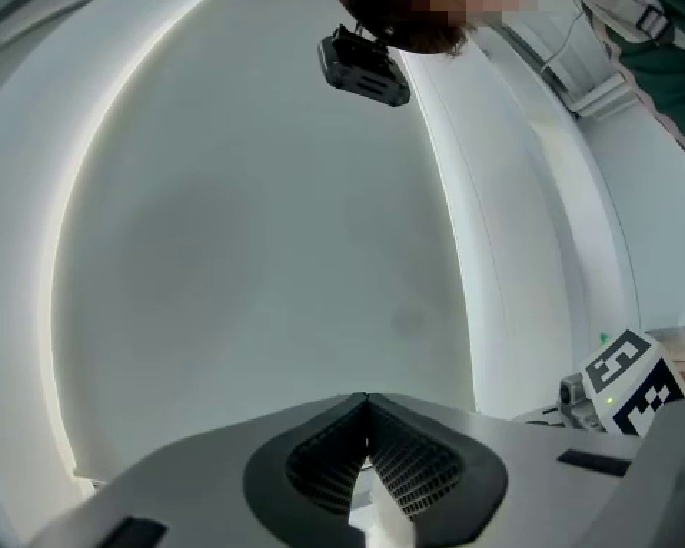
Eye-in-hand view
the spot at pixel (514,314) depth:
11.5 in
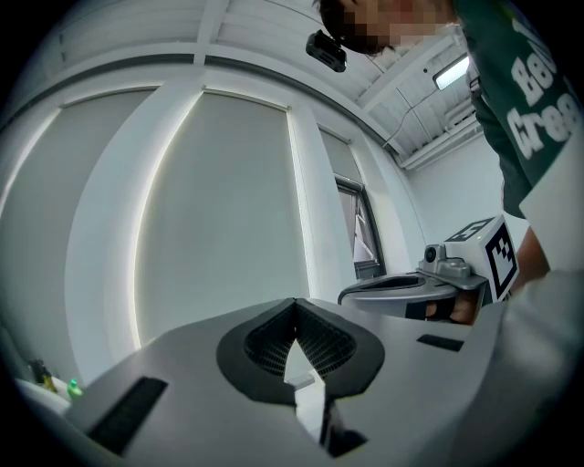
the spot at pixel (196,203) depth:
20.0 in
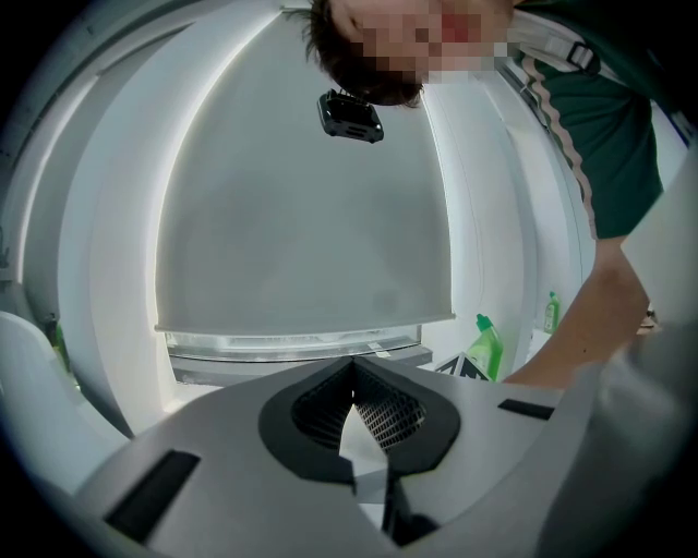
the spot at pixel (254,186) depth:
11.8 in
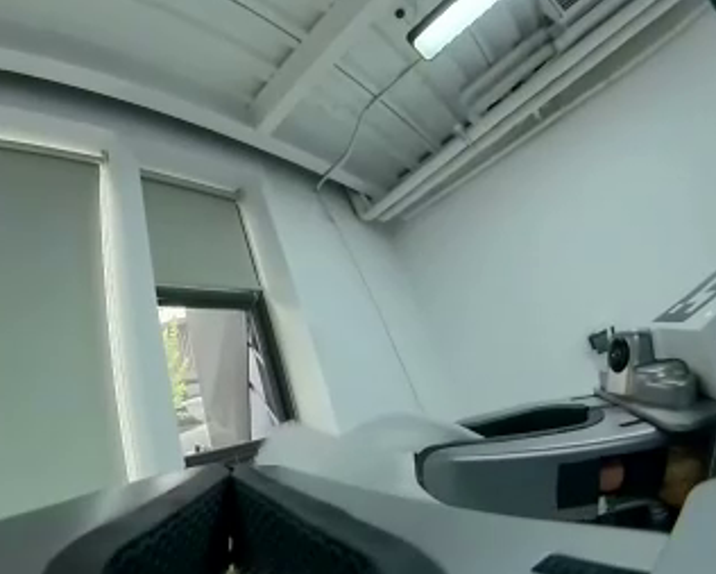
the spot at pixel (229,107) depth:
64.8 in
